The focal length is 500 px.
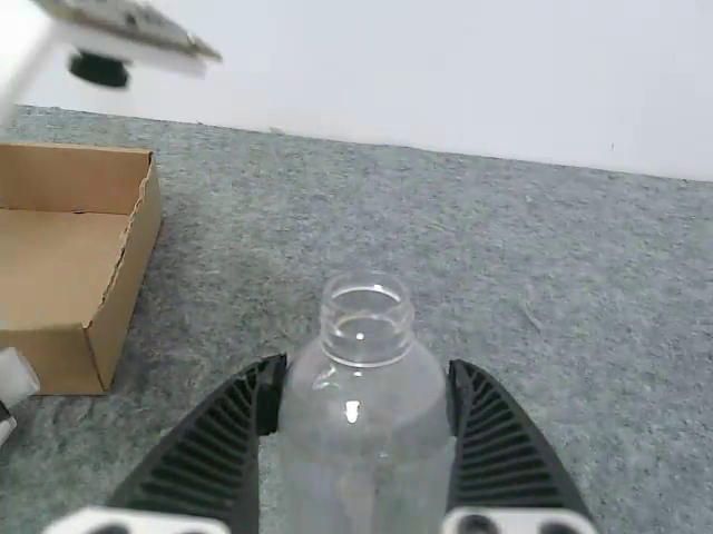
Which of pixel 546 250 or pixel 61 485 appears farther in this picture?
pixel 546 250

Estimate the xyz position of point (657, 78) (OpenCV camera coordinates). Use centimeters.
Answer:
(26.8, -17.5, 46.5)

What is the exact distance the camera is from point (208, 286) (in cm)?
32.5

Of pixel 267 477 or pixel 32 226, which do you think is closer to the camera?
pixel 267 477

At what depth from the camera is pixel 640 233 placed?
0.448 meters

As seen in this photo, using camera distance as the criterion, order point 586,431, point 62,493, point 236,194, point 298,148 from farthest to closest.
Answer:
1. point 298,148
2. point 236,194
3. point 586,431
4. point 62,493

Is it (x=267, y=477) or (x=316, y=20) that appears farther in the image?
(x=316, y=20)

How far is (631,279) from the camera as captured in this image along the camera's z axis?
39.5 centimetres

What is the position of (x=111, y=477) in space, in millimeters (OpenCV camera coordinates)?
(-116, 96, 230)

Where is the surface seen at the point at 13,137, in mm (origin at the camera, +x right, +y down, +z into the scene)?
(-294, -109, 417)

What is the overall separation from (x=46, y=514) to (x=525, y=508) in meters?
0.223

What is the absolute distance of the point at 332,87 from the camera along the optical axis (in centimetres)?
45.9

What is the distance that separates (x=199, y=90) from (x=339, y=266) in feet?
0.750

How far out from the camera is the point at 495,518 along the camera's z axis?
75 mm

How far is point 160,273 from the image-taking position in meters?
0.329

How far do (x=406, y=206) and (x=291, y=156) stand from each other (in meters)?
0.119

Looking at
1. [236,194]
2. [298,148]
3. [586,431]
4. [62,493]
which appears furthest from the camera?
[298,148]

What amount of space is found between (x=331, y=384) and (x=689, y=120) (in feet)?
1.750

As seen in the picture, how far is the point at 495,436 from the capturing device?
3.74 inches

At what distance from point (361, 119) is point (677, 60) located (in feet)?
0.955

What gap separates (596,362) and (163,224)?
1.027 feet

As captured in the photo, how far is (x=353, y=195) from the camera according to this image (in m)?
0.427

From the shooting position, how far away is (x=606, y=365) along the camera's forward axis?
1.066 ft
